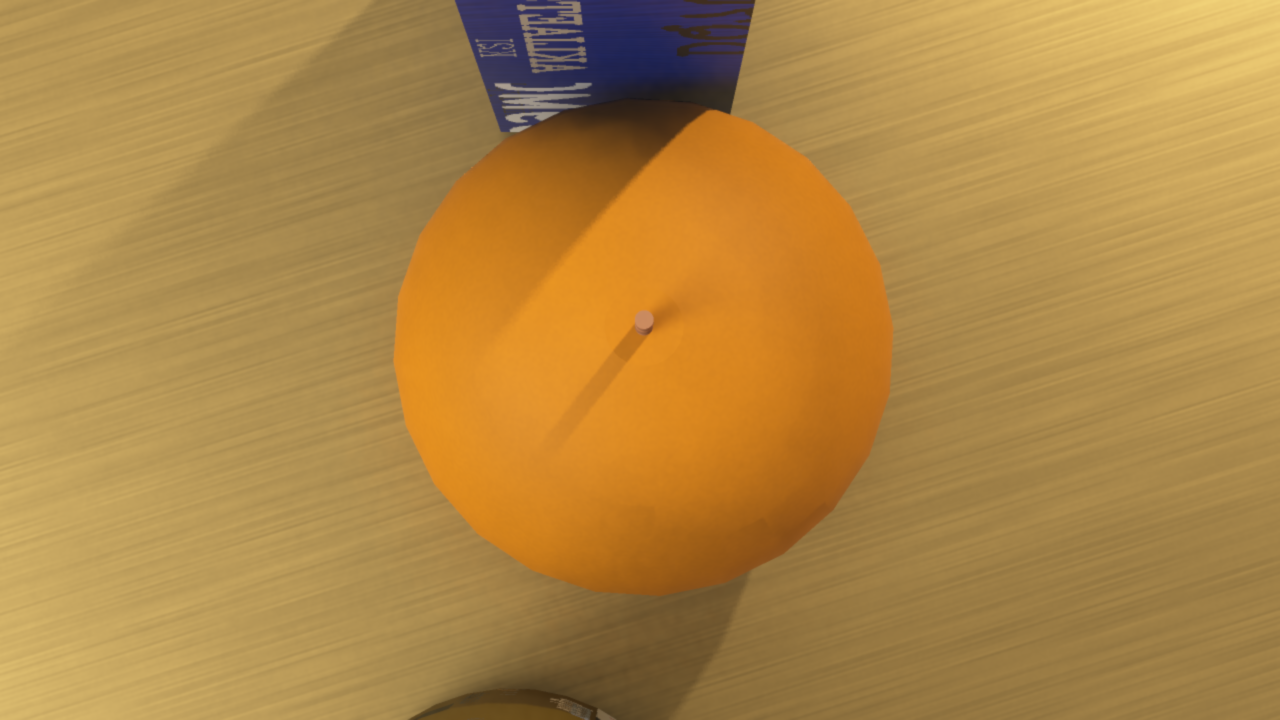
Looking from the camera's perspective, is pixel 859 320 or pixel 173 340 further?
pixel 173 340

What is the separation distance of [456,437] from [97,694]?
96 millimetres

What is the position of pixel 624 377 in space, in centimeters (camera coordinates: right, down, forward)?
(-0.2, 0.2, 30.4)

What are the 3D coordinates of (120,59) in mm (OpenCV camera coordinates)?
(-89, -52, 378)

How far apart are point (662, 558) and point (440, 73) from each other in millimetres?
106

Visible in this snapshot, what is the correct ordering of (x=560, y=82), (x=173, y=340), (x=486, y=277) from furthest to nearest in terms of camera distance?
(x=173, y=340) → (x=560, y=82) → (x=486, y=277)

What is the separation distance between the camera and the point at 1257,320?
1.230 ft

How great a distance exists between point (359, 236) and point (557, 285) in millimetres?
79

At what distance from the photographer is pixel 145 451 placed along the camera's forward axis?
14.69 inches

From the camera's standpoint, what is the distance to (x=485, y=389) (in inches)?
12.20

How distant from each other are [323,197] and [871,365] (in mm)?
107

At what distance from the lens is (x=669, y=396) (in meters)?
0.304

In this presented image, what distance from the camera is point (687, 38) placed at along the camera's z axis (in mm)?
305

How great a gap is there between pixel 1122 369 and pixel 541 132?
0.373ft

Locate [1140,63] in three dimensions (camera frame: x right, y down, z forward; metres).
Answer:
(0.086, -0.051, 0.378)

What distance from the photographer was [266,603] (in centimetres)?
37.1

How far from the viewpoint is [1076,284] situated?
375 mm

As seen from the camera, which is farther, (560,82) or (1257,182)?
(1257,182)

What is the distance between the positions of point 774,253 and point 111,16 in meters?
0.137

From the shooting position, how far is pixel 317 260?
1.232ft

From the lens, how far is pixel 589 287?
305 millimetres

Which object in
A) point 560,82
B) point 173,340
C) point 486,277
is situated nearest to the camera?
point 486,277

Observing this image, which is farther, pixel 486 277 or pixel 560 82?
pixel 560 82
